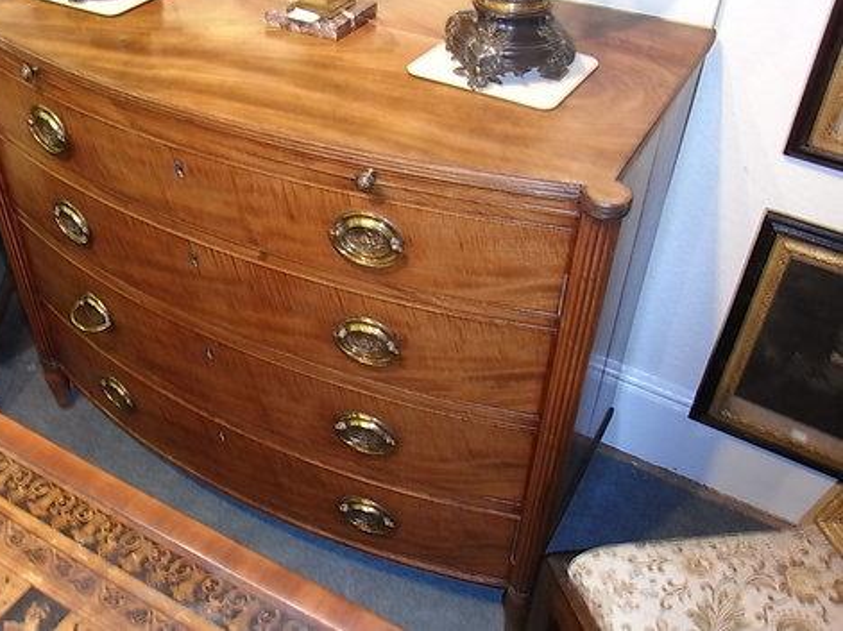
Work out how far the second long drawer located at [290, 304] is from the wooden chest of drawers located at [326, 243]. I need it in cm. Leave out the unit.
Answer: 16
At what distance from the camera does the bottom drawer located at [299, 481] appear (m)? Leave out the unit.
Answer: 2.30
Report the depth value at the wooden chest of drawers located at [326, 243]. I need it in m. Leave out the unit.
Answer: 1.89
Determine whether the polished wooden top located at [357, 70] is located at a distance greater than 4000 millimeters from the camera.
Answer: No
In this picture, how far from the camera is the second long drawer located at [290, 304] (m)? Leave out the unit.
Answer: 2.01
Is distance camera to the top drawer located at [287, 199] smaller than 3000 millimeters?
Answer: Yes
